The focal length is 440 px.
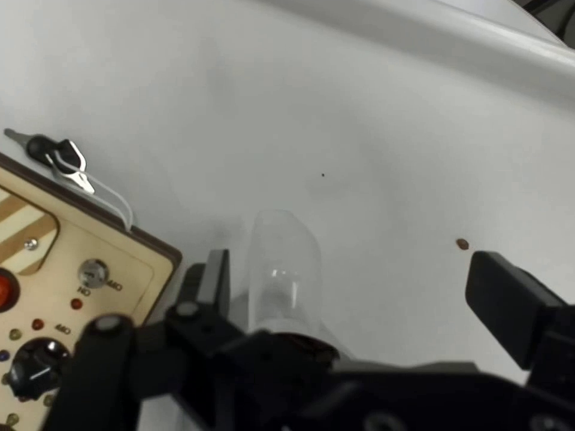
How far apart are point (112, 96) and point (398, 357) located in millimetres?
219

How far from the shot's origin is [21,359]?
20.2 cm

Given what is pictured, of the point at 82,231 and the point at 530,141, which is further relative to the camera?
the point at 530,141

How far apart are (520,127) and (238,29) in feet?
0.550

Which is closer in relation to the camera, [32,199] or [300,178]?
[32,199]

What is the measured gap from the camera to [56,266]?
0.205 m

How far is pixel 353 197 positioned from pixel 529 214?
0.103 m

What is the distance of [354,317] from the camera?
256mm

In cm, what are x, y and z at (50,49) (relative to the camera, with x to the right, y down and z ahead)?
(-12.7, -8.9, 22.9)

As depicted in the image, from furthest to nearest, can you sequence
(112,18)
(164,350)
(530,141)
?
(530,141) > (112,18) > (164,350)

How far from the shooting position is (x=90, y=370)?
0.290 feet

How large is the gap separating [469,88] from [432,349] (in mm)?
151

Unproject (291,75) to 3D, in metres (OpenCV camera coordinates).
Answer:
(0.002, -0.077, 0.243)

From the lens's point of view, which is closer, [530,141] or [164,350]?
[164,350]

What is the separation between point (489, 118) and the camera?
255mm

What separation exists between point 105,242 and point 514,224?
0.225m

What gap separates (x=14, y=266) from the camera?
201mm

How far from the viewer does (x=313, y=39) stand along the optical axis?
0.242 meters

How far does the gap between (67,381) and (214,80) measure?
0.613 ft

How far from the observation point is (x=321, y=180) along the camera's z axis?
248 millimetres

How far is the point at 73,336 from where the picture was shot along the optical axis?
0.209 meters

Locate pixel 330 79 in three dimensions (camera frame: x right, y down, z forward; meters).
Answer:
(0.023, -0.075, 0.245)

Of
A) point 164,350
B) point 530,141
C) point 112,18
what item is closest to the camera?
point 164,350
